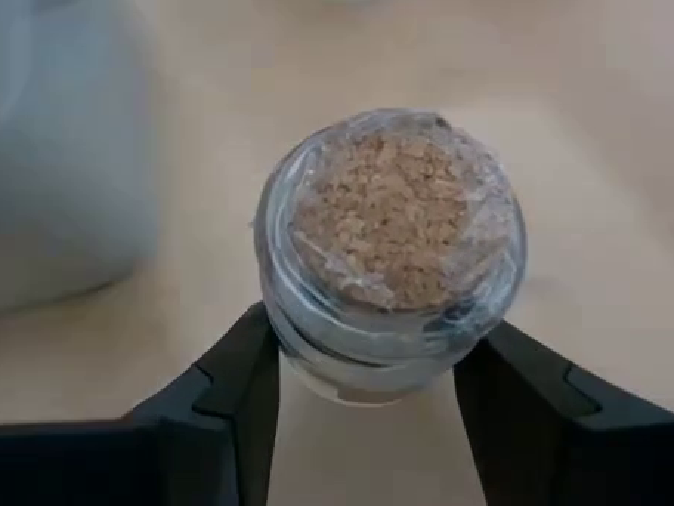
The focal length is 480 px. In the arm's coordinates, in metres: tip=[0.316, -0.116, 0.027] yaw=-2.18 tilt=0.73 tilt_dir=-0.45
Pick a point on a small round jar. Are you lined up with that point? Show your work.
Small round jar: pixel (389, 255)
Going straight down, the gripper lands at: (372, 322)
Gap right in the picture ≈ 0.005 m
Gap up in the picture ≈ 0.001 m
Picture right, in the arm's axes = (cos(yaw), sin(yaw)) = (cos(-2.18), sin(-2.18)) = (-0.572, -0.820)
Picture up, in the arm's axes = (-sin(yaw), cos(yaw)) = (0.820, -0.572)
Move = gap right × picture right + gap up × picture up = 0.005 × (-0.572, -0.820) + 0.001 × (0.820, -0.572) = (-0.002, -0.005) m
Target = tip + move = (0.316, -0.116) + (-0.002, -0.005) = (0.314, -0.121) m
Length of the move = √((-0.002)² + (-0.005)²) = 0.005 m
Lined up (within 0.02 m)? 0.005 < 0.02, so yes
